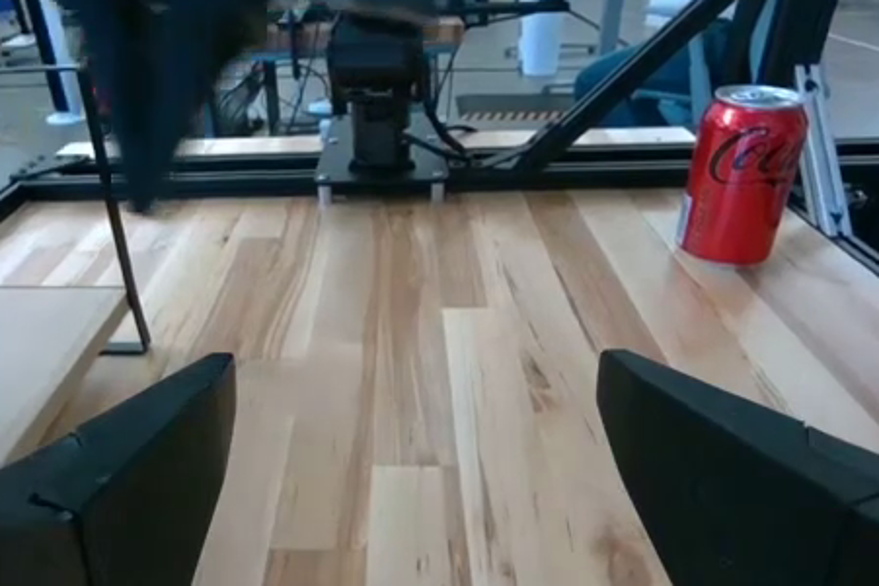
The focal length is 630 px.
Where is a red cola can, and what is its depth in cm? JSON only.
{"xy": [753, 131], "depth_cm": 42.0}
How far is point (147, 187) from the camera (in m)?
0.21
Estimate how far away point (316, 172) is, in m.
0.61
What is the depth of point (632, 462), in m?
0.10
